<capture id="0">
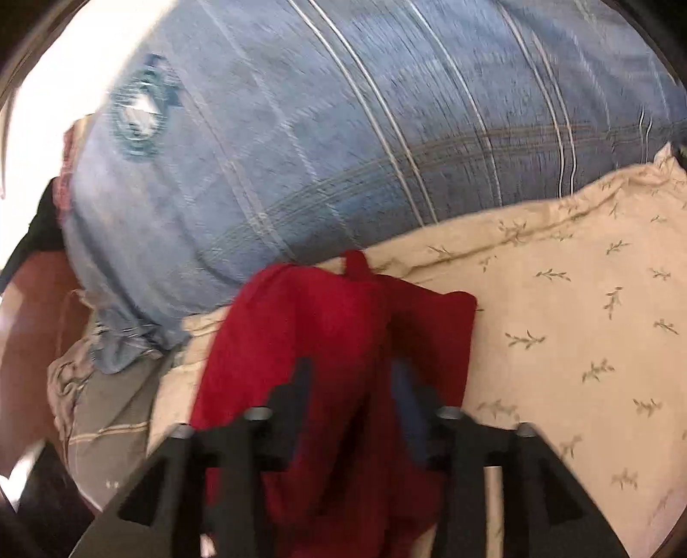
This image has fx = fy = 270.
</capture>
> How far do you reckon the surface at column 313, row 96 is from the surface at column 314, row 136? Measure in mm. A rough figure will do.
Just about 42 mm.
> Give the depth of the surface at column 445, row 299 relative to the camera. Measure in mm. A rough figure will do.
Roughly 166 mm.
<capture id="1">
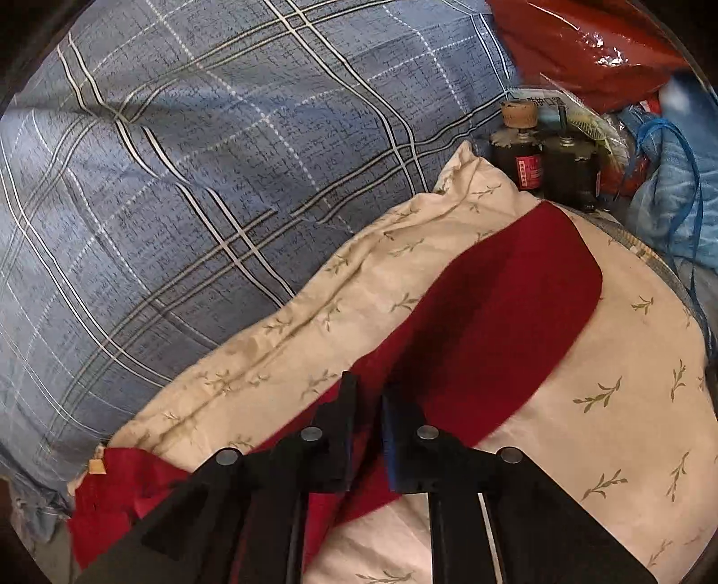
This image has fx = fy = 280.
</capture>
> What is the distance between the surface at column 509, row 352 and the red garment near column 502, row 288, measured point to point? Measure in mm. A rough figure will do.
Looks like 40 mm.
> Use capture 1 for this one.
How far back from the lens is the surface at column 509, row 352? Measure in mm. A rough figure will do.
It's roughly 130 mm from the lens.
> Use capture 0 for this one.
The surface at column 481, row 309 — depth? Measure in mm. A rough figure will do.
Roughly 157 mm.
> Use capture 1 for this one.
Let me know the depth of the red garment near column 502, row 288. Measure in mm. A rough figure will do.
149 mm from the camera.
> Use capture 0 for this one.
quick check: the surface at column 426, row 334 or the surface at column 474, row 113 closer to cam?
The surface at column 426, row 334 is closest.
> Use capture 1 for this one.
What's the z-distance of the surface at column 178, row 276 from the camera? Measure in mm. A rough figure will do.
Approximately 199 mm.
